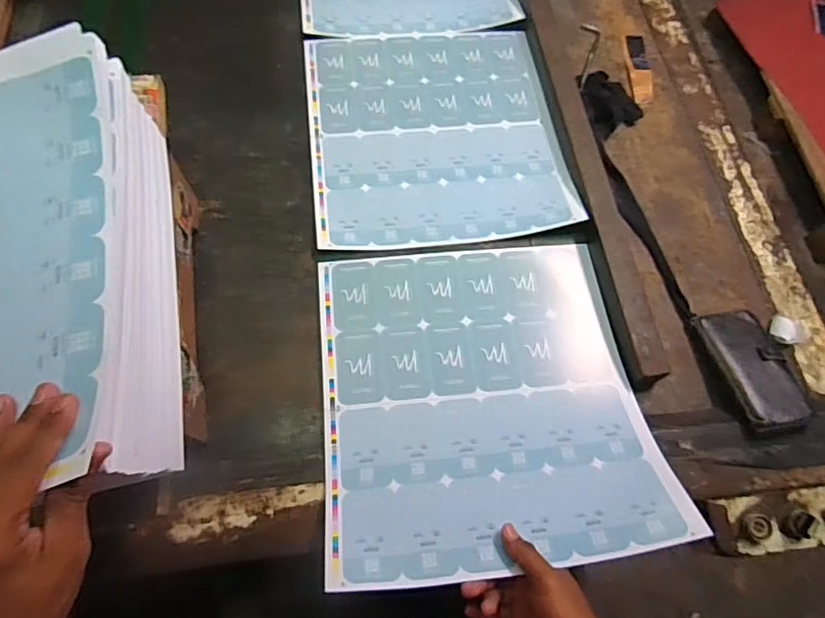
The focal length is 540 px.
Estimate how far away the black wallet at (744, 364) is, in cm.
65.0
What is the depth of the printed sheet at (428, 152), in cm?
78.8
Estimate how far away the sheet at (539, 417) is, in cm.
60.7
